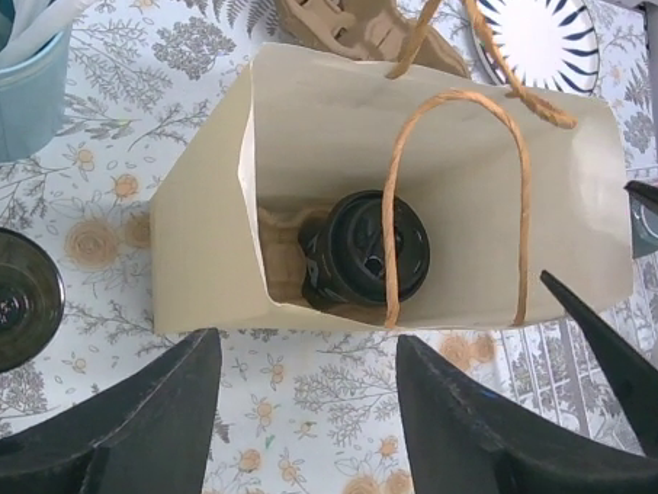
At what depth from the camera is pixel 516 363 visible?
625 mm

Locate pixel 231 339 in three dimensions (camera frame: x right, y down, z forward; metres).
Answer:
(-0.083, 0.079, 0.483)

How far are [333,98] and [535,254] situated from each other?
157 mm

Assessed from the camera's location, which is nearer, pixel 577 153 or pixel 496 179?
pixel 577 153

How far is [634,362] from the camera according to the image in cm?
22.0

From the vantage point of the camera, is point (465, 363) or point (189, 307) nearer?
point (189, 307)

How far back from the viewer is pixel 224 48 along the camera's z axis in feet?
1.724

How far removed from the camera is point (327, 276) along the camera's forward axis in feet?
1.412

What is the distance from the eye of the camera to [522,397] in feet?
2.040

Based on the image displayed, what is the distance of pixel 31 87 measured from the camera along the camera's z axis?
325 millimetres

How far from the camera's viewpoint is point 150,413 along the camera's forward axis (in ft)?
0.290

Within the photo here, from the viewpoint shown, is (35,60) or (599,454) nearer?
(599,454)

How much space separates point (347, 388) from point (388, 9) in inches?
14.05

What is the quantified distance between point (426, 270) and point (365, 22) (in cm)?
25.3

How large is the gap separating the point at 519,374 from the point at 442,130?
372 millimetres

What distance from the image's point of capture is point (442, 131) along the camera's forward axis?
355mm

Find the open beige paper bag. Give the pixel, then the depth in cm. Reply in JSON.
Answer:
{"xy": [439, 201], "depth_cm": 44.1}

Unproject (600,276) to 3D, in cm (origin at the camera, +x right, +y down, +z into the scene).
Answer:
(15.1, 1.7, 31.9)

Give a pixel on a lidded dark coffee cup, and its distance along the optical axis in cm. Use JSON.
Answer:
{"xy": [362, 250], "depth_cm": 41.8}
